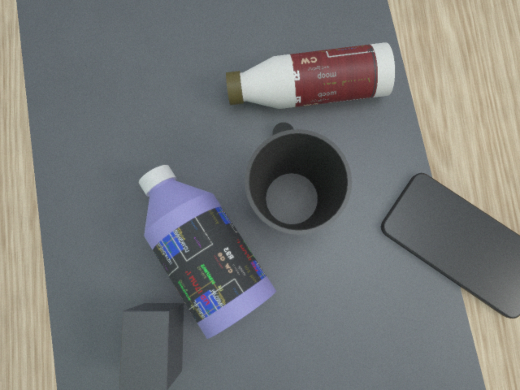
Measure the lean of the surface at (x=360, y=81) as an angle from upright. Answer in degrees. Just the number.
48
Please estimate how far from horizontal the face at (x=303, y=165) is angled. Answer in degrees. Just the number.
83
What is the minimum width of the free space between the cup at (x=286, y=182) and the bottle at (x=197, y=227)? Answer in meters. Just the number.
0.027
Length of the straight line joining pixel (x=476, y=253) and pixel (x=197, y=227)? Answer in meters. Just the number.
0.251
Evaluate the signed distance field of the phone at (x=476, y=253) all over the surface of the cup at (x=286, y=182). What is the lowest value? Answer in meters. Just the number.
0.058
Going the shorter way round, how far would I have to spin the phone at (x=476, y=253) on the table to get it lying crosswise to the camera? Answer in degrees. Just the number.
35
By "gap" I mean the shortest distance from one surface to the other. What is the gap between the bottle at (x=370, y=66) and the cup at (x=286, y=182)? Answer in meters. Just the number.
0.052
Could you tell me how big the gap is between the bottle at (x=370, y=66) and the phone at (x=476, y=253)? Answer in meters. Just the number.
0.078
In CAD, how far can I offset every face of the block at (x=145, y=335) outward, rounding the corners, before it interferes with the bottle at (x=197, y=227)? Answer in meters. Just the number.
0.009
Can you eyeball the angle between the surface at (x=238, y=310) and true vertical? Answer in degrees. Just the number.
84
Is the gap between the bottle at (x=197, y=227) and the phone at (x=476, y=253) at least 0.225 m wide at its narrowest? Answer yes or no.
no
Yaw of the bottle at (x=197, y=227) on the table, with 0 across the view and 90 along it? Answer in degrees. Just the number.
57
